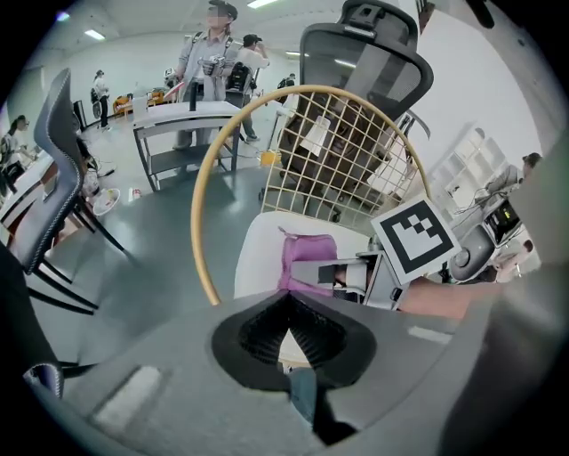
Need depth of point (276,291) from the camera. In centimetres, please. 10 centimetres
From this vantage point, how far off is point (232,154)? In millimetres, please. 957 millimetres
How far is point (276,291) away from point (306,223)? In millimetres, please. 229 millimetres
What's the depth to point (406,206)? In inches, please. 4 inches
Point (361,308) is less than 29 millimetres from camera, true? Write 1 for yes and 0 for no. 0
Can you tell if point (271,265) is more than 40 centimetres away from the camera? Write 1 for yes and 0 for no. 0
